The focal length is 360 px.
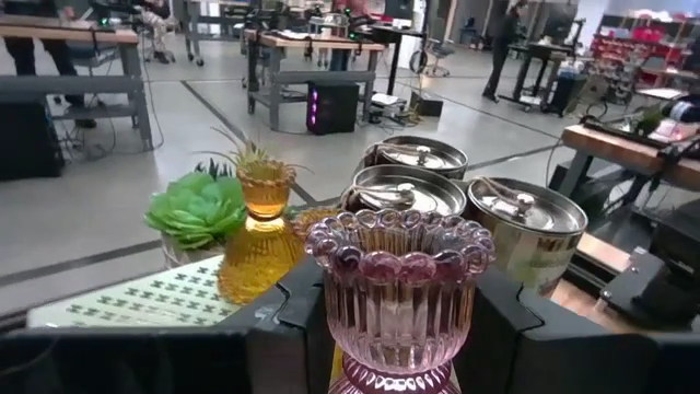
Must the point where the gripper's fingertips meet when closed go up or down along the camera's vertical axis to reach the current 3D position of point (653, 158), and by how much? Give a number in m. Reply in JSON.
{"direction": "up", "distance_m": 0.171}

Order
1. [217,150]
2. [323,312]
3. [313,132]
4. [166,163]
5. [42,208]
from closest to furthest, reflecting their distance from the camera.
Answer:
1. [323,312]
2. [42,208]
3. [166,163]
4. [217,150]
5. [313,132]

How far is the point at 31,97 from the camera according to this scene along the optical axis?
7.274ft

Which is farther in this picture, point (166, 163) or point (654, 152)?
point (166, 163)

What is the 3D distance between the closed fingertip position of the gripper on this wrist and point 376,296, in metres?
0.042

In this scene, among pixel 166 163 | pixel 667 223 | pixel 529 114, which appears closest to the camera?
pixel 667 223

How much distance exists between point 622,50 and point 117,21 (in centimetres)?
590.3

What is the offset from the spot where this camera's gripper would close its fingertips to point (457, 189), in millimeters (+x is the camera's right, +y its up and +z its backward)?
(62, 26, -132)

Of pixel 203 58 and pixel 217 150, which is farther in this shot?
pixel 203 58

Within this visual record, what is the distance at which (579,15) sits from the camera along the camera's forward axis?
500.7 cm

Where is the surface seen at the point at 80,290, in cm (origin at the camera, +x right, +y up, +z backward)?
(-116.1, -38.7, -149.8)

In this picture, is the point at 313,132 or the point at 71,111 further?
the point at 313,132

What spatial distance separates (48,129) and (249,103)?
74.67 inches

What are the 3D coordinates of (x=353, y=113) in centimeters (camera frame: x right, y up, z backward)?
(1.7, 89.0, -364.2)

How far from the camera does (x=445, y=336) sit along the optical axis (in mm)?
71

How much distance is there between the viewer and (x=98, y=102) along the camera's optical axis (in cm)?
284.3

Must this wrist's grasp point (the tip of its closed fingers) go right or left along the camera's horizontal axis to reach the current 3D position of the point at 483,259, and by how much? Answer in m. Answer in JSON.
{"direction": "right", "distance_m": 0.017}

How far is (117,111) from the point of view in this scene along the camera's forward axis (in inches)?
109.67

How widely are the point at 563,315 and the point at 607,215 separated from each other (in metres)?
2.588

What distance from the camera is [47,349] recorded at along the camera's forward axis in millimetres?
35

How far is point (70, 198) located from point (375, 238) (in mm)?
2592

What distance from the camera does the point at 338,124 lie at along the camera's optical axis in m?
3.595

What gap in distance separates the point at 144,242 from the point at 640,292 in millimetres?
1974

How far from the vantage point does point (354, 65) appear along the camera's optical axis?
386.6 cm

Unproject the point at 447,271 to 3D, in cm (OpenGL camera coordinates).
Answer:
(1.8, -1.4, -6.7)

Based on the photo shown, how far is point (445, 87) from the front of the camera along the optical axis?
5652mm

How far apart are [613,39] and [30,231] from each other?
650.0cm
